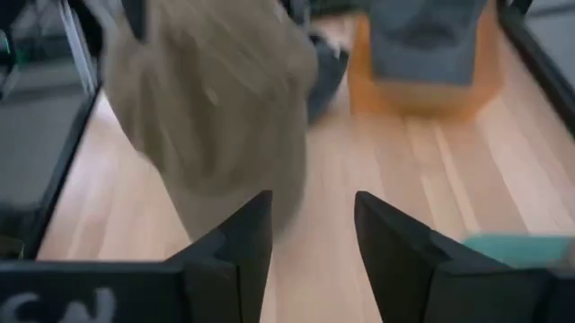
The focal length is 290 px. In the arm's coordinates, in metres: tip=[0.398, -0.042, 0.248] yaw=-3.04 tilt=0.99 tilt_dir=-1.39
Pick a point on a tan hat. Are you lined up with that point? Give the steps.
Tan hat: at (207, 107)
Where the gripper would land, going straight down: (326, 311)
Offset right in the image ~ -0.056 m
Offset up in the image ~ 0.070 m
Image right, in the arm's axes = (cos(yaw), sin(yaw)) = (cos(-3.04), sin(-3.04)) = (-0.995, -0.101)
Image up, in the arm's axes = (-sin(yaw), cos(yaw)) = (0.101, -0.995)
Move = offset right * image right + offset up * image up = -0.056 * (-0.995, -0.101) + 0.070 * (0.101, -0.995) = (0.063, -0.064) m
New position = tip + move = (0.398, -0.042) + (0.063, -0.064) = (0.461, -0.106) m
Length of the move = sqrt(0.063**2 + (-0.064)**2) = 0.090 m
Lined up (within 0.02 m)? 0.090 >= 0.02, so no
